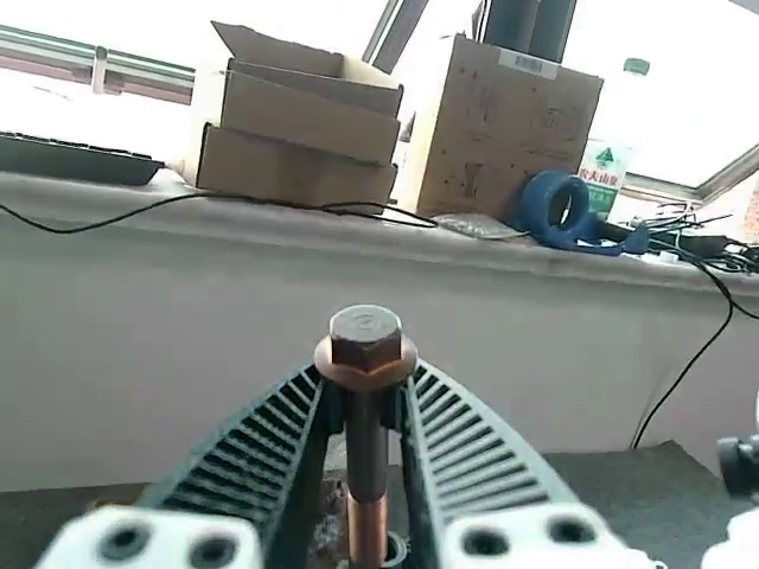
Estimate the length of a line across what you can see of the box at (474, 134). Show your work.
Real size ~ 19.0 cm
Edges: (415, 117), (578, 165)
Apparent size = sqrt((578 - 415)**2 + (165 - 117)**2) = 170 px
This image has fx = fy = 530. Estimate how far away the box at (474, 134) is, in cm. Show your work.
Depth = focal length * real size / apparent size = 530 * 19.0 / 170 = 59.2 cm
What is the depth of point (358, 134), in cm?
44.9
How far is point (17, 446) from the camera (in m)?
0.42
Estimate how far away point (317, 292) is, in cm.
47.9
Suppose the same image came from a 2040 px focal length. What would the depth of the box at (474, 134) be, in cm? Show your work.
Depth = focal length * real size / apparent size = 2040 * 19.0 / 170 = 228.0 cm
